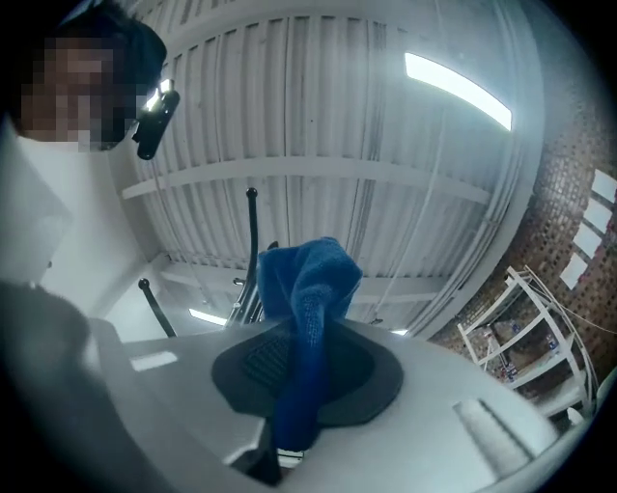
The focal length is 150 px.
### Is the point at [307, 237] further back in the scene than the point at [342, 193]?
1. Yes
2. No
1.

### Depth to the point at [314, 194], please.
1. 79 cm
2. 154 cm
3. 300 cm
2.

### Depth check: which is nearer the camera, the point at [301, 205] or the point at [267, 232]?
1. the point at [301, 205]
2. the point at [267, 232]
1.

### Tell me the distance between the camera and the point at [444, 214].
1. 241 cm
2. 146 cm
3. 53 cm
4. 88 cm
2.

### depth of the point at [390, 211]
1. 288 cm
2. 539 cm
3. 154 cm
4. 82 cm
3.

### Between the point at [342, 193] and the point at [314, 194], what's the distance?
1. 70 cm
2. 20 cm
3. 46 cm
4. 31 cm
4.

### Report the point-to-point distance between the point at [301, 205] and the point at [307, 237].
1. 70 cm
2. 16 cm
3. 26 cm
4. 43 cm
4.

